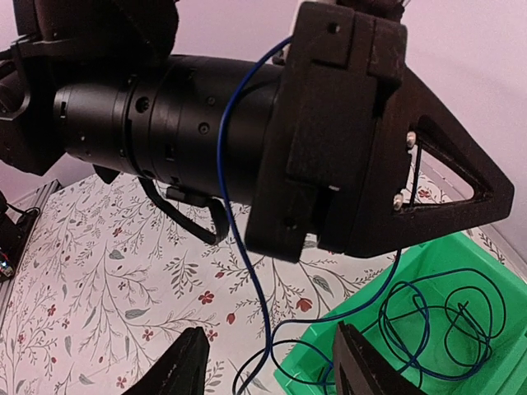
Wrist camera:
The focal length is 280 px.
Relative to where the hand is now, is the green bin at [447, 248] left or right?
Right
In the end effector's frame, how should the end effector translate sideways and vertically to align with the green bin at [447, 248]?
14.8 centimetres right, 3.4 centimetres down
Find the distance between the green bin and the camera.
19.3 centimetres
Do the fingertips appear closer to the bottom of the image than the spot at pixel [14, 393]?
No
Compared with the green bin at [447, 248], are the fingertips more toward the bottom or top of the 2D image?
Bottom
